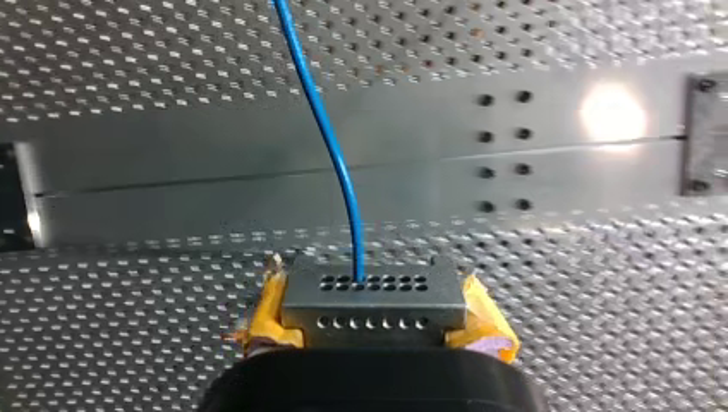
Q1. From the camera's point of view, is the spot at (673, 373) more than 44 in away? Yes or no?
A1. No.

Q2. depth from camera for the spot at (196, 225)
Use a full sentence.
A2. From the viewpoint of this photo, the spot at (196, 225) is 47.3 cm away.

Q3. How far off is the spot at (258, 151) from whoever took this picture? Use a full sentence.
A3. From the viewpoint of this photo, the spot at (258, 151) is 45.4 cm away.

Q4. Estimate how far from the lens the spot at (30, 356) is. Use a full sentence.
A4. From the lens, the spot at (30, 356) is about 51.4 cm away.

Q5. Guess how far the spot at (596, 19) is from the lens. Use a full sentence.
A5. The range from the camera to the spot at (596, 19) is 40.9 cm.

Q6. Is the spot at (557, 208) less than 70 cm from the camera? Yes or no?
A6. Yes.

